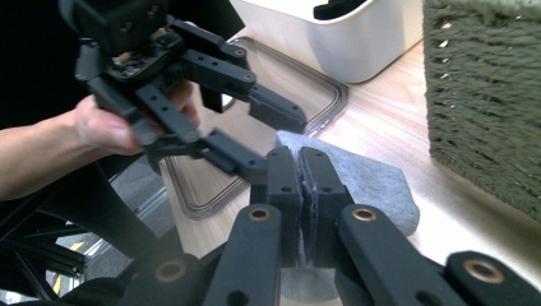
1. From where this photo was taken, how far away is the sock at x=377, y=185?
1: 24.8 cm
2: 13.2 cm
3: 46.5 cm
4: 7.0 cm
2
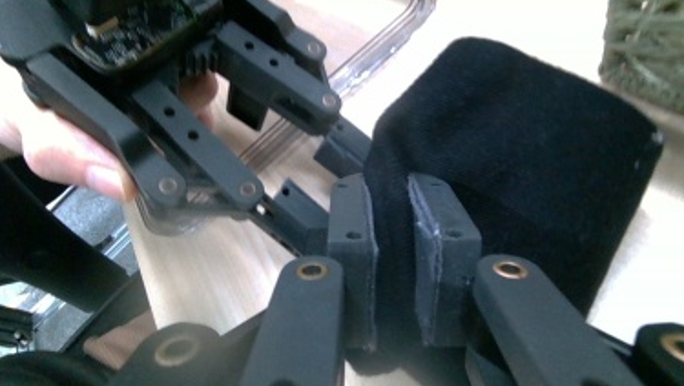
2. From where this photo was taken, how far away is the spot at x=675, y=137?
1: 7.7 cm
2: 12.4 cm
2
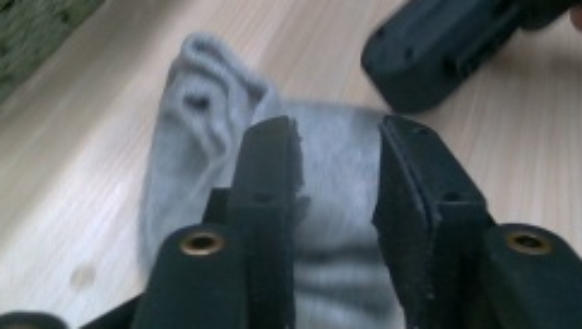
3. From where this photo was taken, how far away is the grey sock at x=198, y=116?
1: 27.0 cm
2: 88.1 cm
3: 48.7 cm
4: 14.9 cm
4
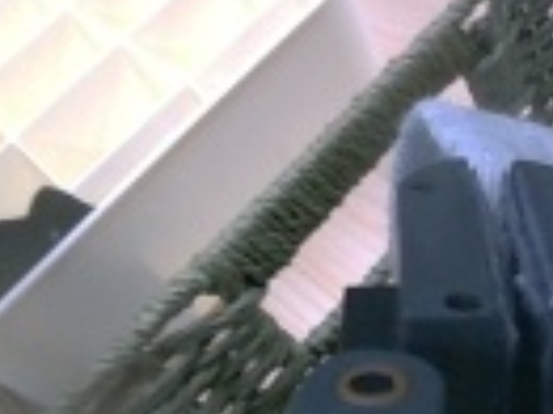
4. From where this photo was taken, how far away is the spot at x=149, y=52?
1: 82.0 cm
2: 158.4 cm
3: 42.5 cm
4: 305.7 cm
3
